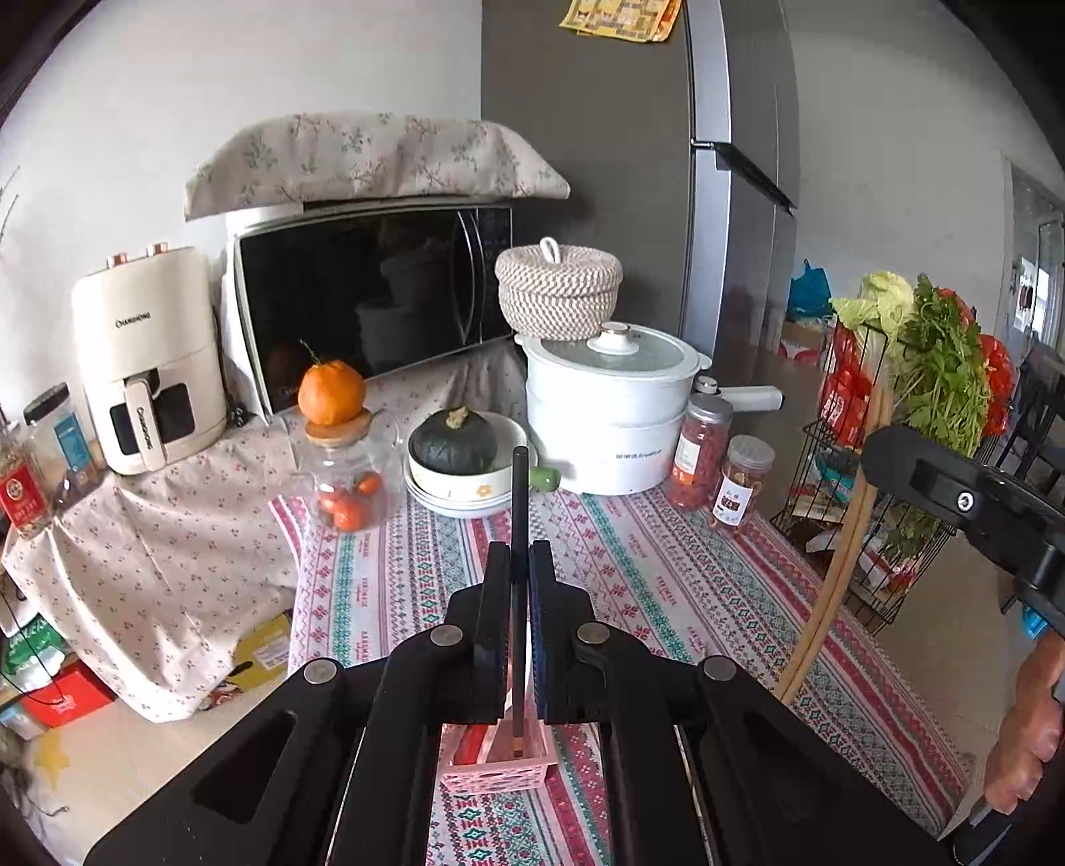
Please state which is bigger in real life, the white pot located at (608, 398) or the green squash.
the white pot
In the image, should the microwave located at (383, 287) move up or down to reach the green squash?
down
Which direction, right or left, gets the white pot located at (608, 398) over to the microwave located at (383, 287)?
left
